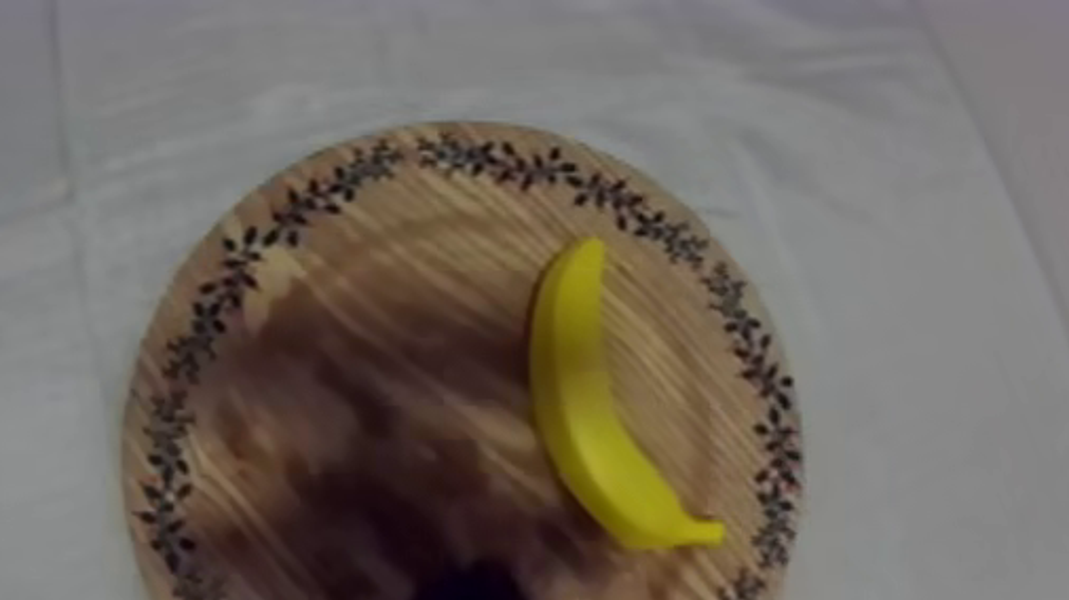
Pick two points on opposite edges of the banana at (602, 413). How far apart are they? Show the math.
True size ≈ 12.7 cm
Edges: (542, 273), (659, 547)
Apparent size = √((659 - 542)² + (547 - 273)²) = 298 px
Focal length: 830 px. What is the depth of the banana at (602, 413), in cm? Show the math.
Depth = focal length × true size / apparent size = 830 × 12.7 / 298 = 35.4 cm
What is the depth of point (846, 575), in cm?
37.5
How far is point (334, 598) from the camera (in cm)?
33.0
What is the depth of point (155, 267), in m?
0.34
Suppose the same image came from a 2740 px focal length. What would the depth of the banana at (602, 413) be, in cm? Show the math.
Depth = focal length × true size / apparent size = 2740 × 12.7 / 298 = 116.8 cm
